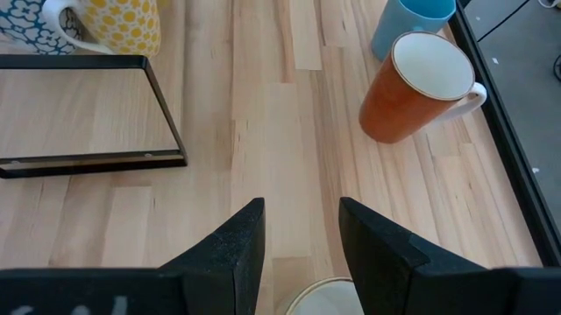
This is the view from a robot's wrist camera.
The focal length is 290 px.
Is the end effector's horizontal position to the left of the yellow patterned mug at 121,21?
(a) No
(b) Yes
a
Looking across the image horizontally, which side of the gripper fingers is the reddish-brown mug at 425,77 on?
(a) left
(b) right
b
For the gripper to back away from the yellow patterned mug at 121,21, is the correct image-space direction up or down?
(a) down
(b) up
a
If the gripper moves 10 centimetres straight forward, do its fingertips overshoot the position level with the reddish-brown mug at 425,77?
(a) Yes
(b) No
b
